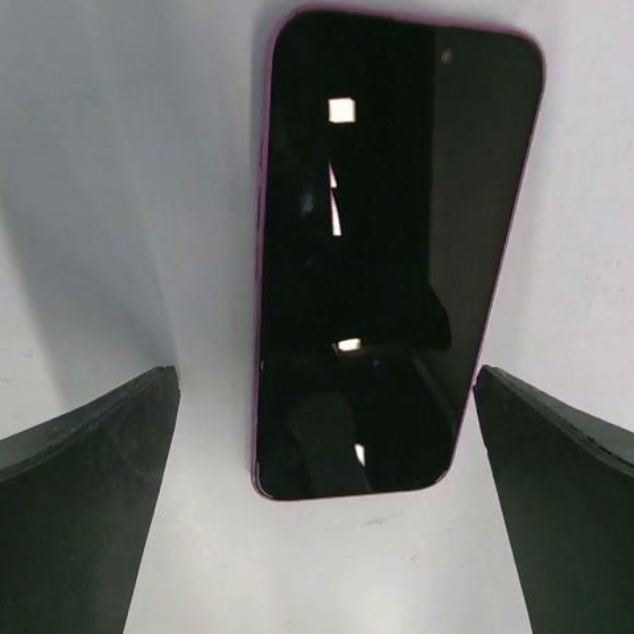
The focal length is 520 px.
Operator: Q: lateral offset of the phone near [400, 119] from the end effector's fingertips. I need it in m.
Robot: 0.020 m right
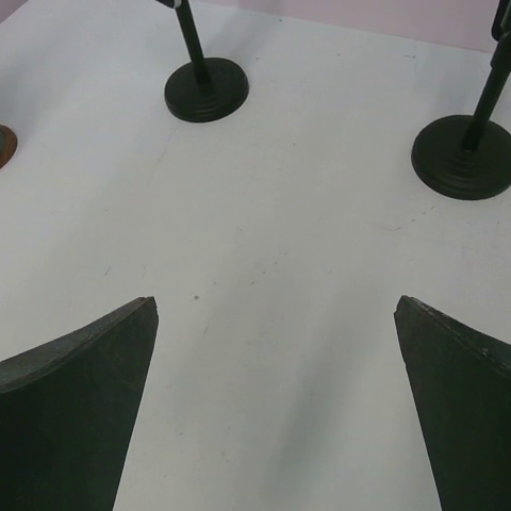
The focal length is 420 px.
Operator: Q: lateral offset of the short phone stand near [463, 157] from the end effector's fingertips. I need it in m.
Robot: 0.198 m right
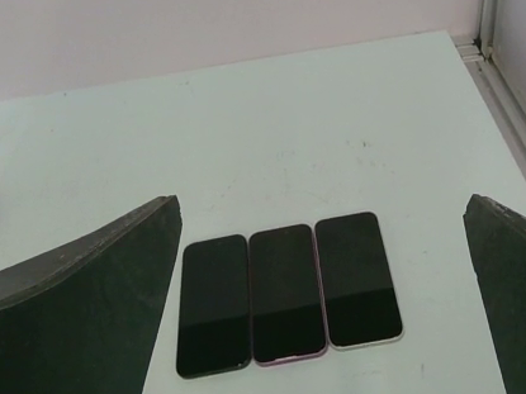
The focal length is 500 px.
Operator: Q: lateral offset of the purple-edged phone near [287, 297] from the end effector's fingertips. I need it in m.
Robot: 0.036 m left
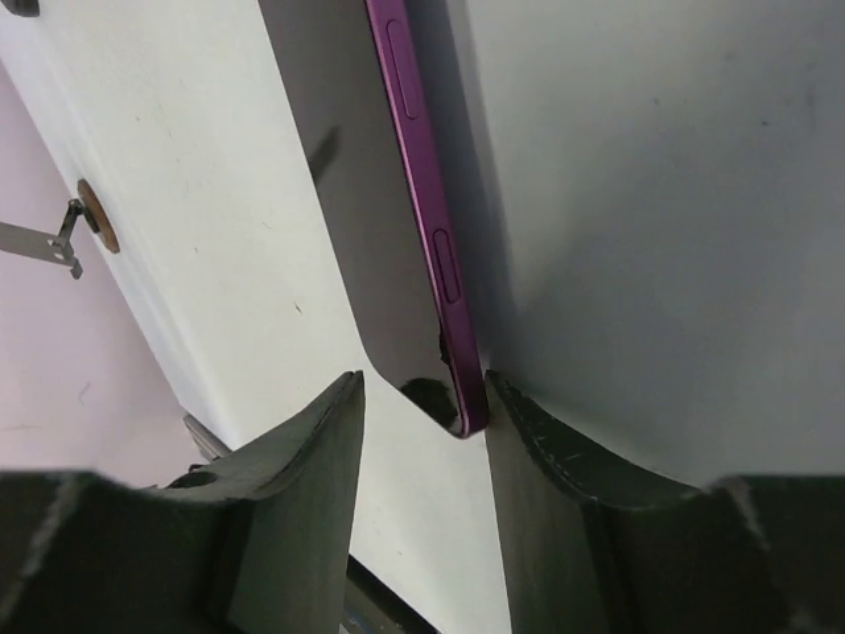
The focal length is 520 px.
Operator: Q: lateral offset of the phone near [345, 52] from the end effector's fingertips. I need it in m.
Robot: 0.019 m left
